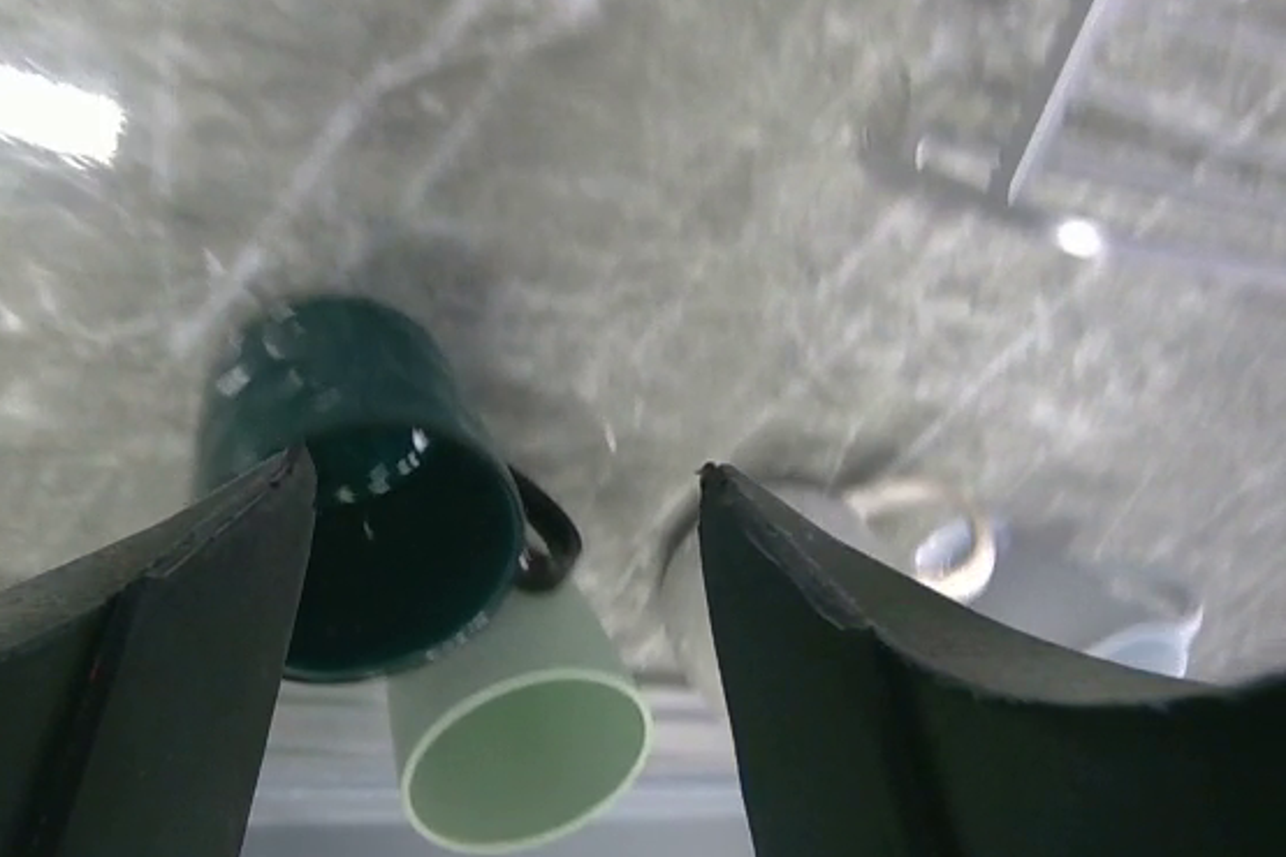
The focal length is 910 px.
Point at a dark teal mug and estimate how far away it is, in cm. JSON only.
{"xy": [422, 547], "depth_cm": 29.4}
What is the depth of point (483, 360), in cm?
32.0
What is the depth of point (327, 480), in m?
0.320
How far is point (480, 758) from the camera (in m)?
0.302
